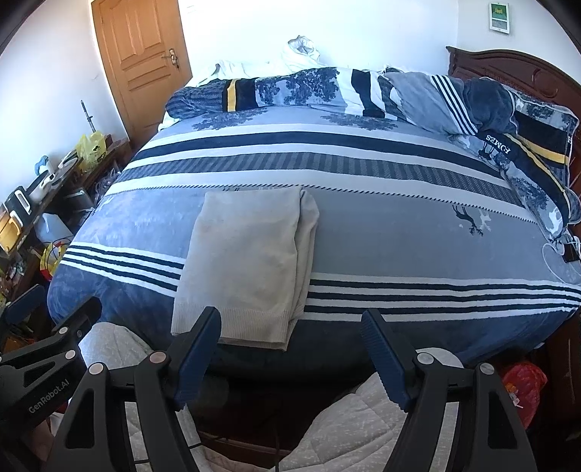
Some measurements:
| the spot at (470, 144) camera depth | 70.1 cm. |
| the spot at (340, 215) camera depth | 48.1 cm. |
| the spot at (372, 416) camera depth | 20.3 cm. |
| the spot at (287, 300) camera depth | 34.0 cm. |
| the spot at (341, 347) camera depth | 31.7 cm. |
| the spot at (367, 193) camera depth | 52.5 cm. |
